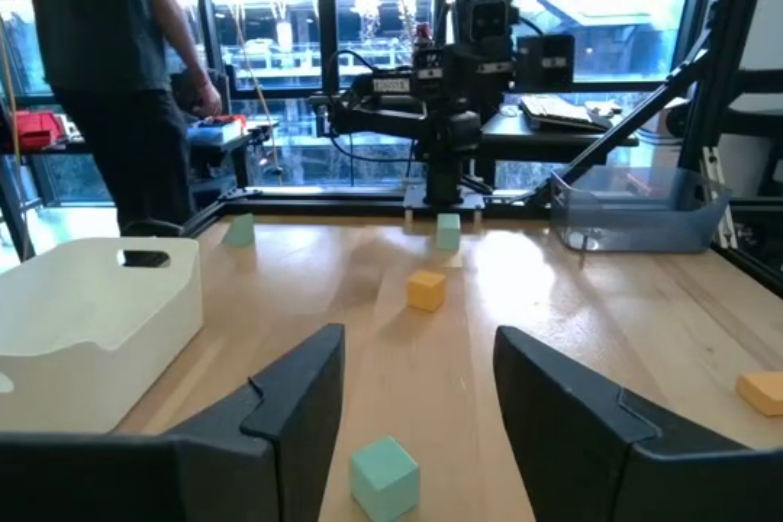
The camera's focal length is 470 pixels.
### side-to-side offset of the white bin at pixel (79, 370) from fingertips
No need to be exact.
Left: 204 mm.

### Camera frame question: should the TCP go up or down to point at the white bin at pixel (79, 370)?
Down.

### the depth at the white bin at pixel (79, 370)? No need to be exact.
300 mm.

